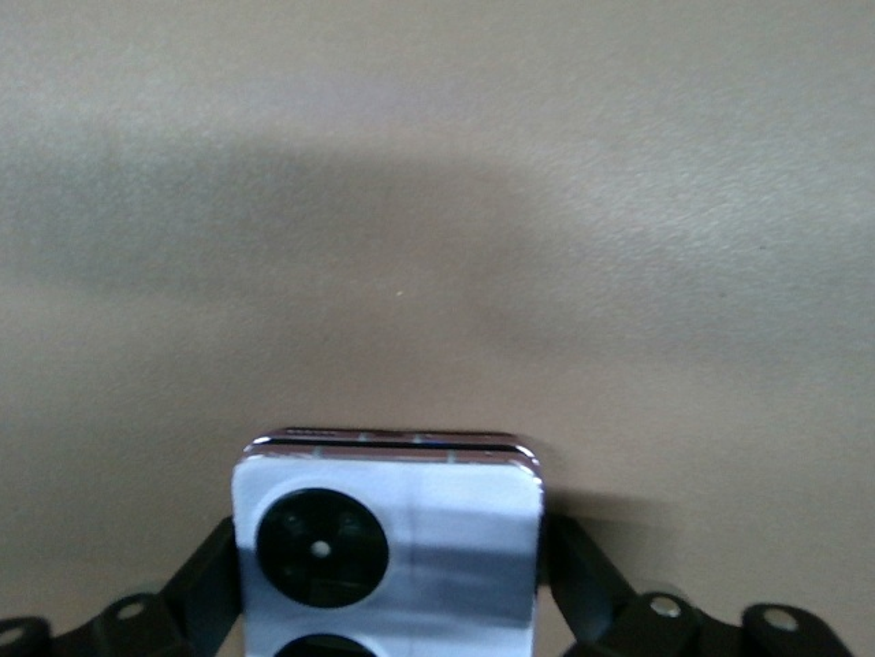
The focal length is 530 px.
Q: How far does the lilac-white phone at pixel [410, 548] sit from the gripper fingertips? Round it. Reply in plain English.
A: The lilac-white phone at pixel [410, 548] sits 0.04 m from the gripper's fingertips.
